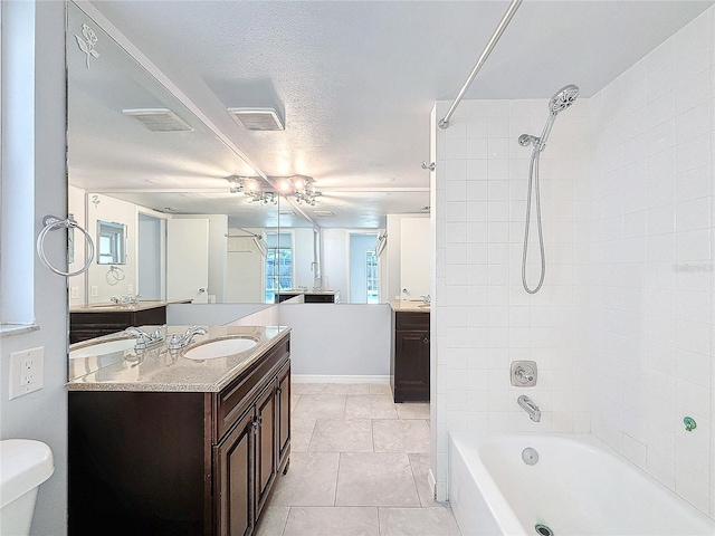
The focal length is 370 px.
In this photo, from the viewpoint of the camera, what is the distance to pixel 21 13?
1.12 meters

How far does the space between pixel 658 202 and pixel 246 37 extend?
1.91 m

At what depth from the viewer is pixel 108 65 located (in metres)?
1.54

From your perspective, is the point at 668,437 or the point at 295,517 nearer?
the point at 668,437

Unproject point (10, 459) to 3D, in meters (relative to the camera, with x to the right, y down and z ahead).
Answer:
(-0.86, 0.48, 0.91)

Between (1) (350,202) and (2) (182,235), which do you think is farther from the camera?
(1) (350,202)

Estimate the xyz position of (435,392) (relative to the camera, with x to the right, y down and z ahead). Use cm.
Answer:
(46, 73, 215)

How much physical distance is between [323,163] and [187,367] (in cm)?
226

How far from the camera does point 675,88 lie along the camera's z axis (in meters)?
1.52

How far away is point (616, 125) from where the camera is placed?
1875 mm

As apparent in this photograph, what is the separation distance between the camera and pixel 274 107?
7.07 feet

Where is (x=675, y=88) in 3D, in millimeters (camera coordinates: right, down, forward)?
(1317, -743, 1522)

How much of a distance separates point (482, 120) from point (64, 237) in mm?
2040

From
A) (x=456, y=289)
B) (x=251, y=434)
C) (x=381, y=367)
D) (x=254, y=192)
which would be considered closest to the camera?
(x=251, y=434)

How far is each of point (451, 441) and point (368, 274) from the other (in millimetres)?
2501

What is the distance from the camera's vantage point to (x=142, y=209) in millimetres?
1965

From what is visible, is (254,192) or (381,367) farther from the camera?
(381,367)

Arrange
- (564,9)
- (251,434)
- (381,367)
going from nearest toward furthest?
(564,9)
(251,434)
(381,367)

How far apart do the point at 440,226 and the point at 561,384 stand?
3.73 feet

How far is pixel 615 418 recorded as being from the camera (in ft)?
6.19

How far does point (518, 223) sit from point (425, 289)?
2176mm

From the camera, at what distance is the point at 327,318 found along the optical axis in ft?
13.6

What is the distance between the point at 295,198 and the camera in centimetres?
399
